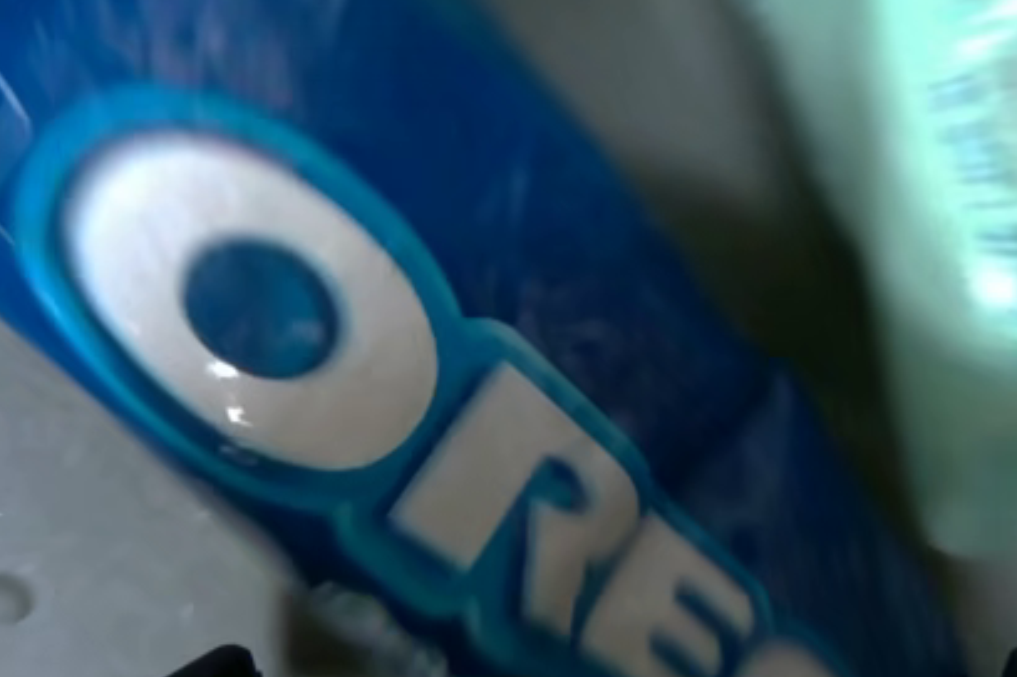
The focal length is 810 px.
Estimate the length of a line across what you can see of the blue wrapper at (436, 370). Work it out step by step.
Actual size ≈ 4.7 cm
Opposite edges: (276, 538), (617, 181)
Apparent size = √((617 - 276)² + (538 - 181)²) = 494 px
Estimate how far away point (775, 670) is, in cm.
7.9
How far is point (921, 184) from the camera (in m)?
0.063
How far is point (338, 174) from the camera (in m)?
0.071
